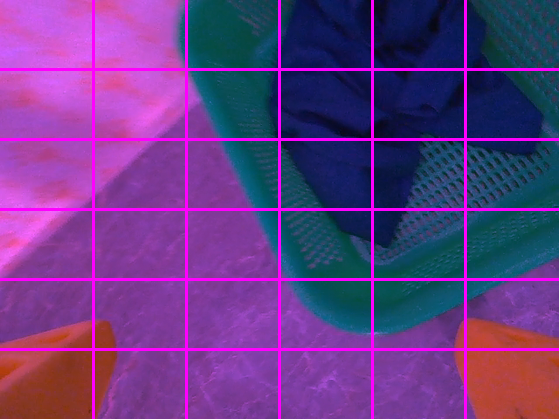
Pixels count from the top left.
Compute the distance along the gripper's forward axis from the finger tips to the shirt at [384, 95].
about 10.4 inches
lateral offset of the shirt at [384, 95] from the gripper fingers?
right: 3.7 inches
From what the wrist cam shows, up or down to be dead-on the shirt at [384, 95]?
up
